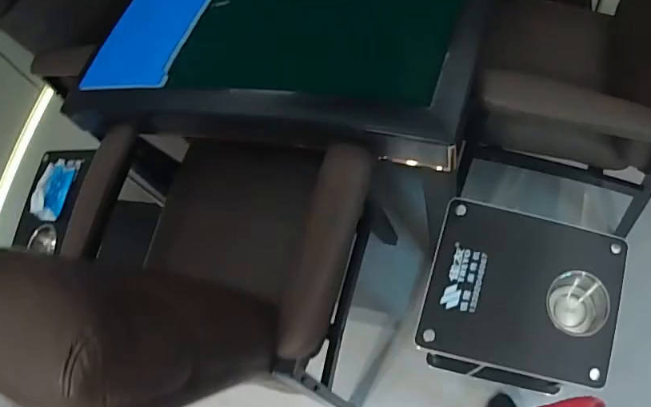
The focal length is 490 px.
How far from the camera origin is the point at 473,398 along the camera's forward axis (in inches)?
49.40

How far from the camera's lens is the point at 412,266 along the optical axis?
1.490 m

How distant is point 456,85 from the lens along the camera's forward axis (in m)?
0.863

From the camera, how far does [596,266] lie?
901 millimetres

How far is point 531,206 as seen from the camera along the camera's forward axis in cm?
145.7

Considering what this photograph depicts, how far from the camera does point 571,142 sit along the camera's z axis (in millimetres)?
1079

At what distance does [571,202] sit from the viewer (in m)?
1.502

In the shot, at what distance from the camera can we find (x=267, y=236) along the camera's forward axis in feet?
4.050

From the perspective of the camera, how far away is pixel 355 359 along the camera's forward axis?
4.739 feet
